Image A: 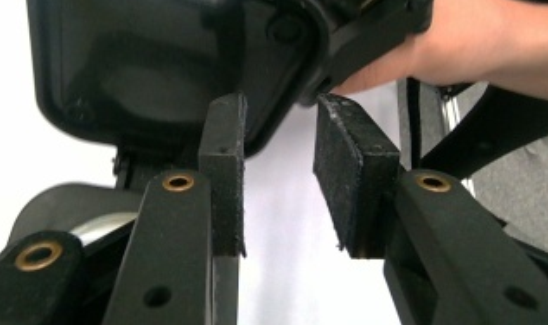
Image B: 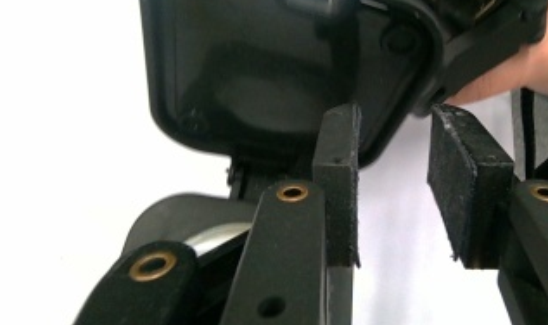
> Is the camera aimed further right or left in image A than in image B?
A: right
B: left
A: right
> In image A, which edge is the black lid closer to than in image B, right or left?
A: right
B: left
B: left
